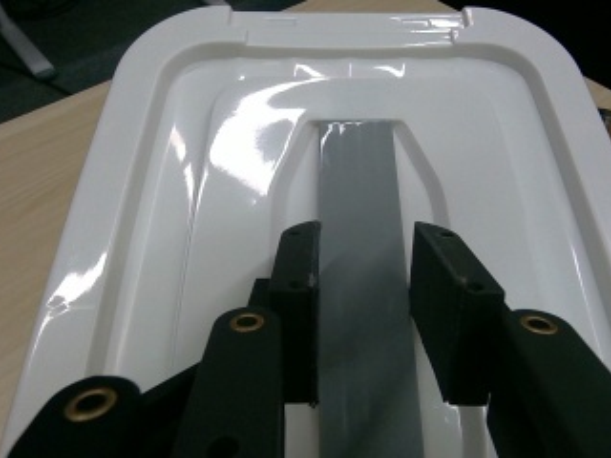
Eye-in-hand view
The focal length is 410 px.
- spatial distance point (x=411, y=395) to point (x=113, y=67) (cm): 177
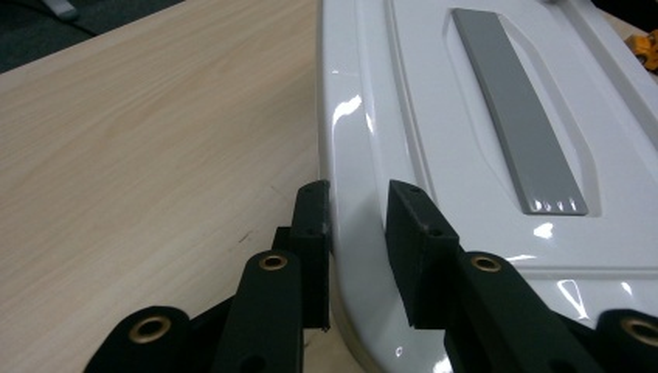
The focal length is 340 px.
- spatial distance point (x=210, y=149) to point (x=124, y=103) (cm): 9
